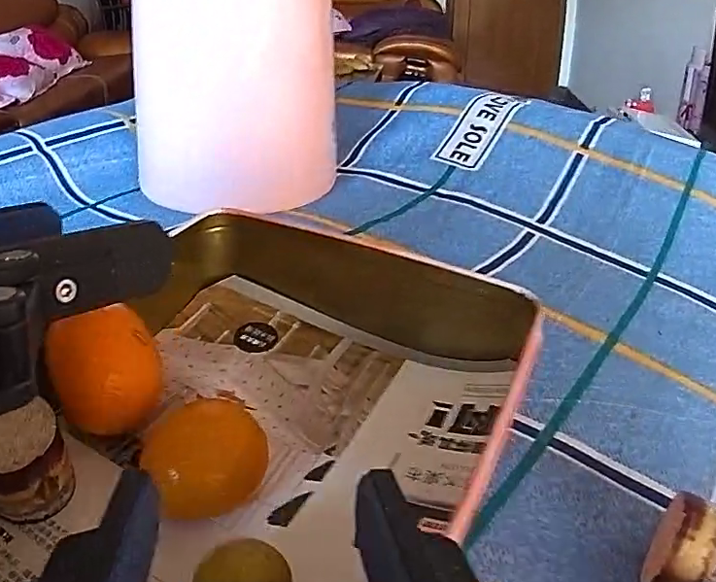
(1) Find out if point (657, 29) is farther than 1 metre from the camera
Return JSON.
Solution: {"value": true}
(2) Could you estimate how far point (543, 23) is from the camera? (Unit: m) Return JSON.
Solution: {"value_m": 3.94}
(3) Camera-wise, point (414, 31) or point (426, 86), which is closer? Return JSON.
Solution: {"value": "point (426, 86)"}
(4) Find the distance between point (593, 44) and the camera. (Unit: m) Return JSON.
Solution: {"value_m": 3.53}
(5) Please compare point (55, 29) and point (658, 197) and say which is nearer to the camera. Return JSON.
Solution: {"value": "point (658, 197)"}
